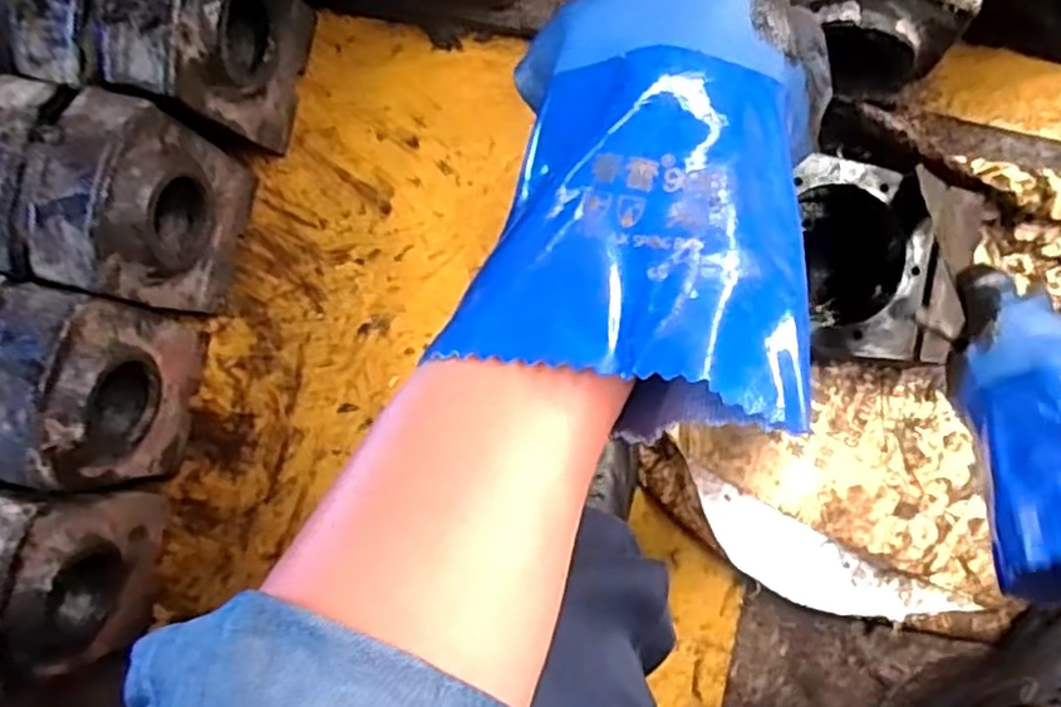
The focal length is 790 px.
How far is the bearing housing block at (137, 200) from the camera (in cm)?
68.3
